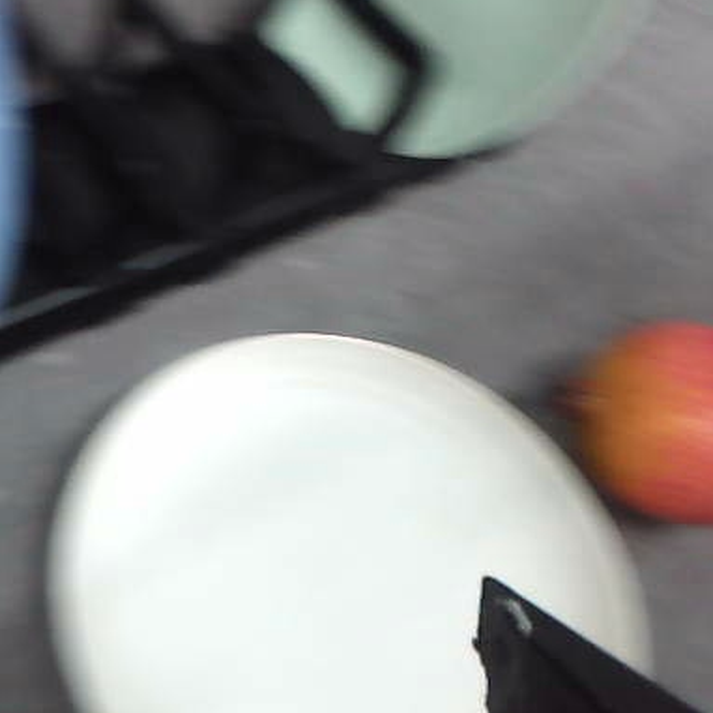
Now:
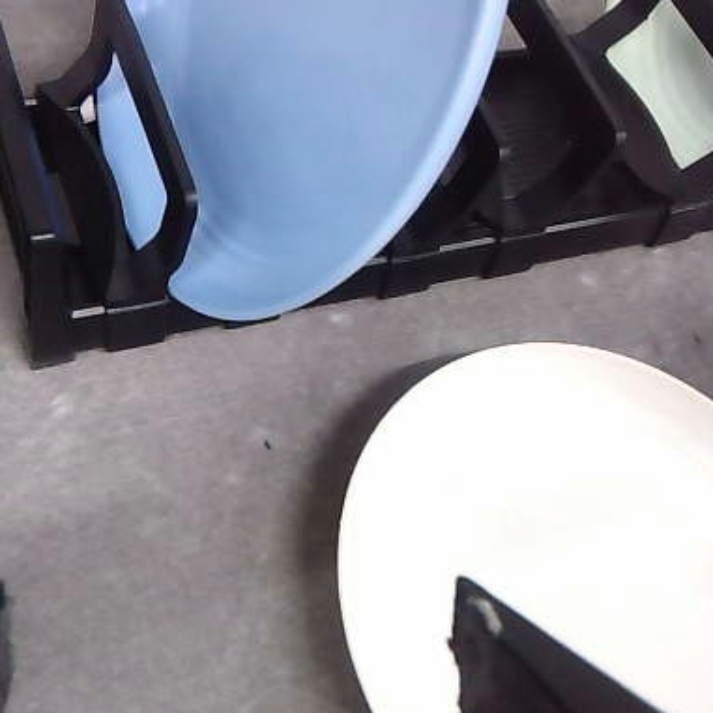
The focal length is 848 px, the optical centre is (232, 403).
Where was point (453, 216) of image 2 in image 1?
[137, 233]
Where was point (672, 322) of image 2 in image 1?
[391, 284]
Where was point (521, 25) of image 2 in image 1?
[159, 35]
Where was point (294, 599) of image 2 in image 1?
[39, 655]
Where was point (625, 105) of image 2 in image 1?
[301, 86]
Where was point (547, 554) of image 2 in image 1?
[289, 541]
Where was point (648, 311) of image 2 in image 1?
[363, 278]
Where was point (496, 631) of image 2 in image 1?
on the gripper
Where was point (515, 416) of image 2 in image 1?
[236, 414]
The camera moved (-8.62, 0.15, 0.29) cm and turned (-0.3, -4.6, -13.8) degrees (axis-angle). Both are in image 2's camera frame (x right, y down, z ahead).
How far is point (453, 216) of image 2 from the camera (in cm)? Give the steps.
In image 1: (137, 233)
Lens distortion: small
Corrected for the turn = (137, 233) rotated by (0.3, 4.6, 13.8) degrees = (248, 219)
Disparity in x = 248 - 453 = -205 px
Pixels from centre = 248 - 232 = 16 px
Depth = (focal length × move right - pixels from centre × move ahead) / disparity = (848 × (-8.62) - 16 × 0.29) / (-205) = (-7309.76 - 4.64) / (-205) = -7314.4 / (-205) = 35.7 cm
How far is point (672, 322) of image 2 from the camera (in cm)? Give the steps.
In image 1: (391, 284)
Lens distortion: small
Corrected for the turn = (391, 284) rotated by (0.3, 4.6, 13.8) degrees = (487, 328)
Disparity in x = 487 - 672 = -185 px
Pixels from centre = 487 - 232 = 255 px
Depth = (focal length × move right - pixels from centre × move ahead) / disparity = (848 × (-8.62) - 255 × 0.29) / (-185) = (-7309.76 - 73.95) / (-185) = -7383.71 / (-185) = 39.9 cm
